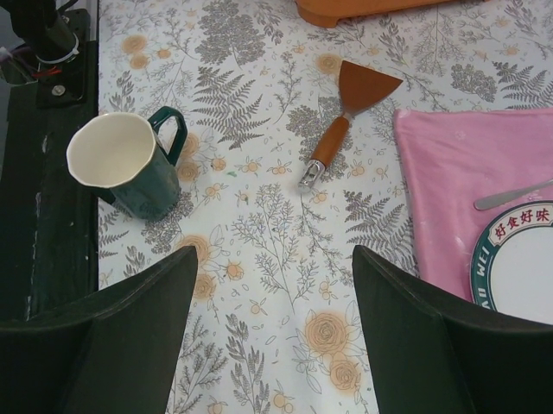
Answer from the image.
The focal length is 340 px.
Question: whats closer to the camera point (93, 71) or point (196, 176)
Answer: Point (196, 176)

Question: Which has the larger depth value, point (17, 213) or point (399, 44)?
Answer: Point (399, 44)

Question: How far is point (380, 181) from where the picture was taken? Use centimetres.
Answer: 40.9 cm

Question: What's the as-the-crow-flies distance from point (17, 213) to point (289, 51)? Use centimetres.
Answer: 42.5 cm

Question: Can you tell how far point (294, 176) is from the camera? Use centimetres.
Answer: 41.7 cm

Question: For the log: distance between point (399, 44) and point (93, 71)? Use centimetres.
Answer: 46.0 cm

Question: What is the true 3D distance from point (380, 181) to point (196, 176)? Use centimetres.
Answer: 22.6 cm

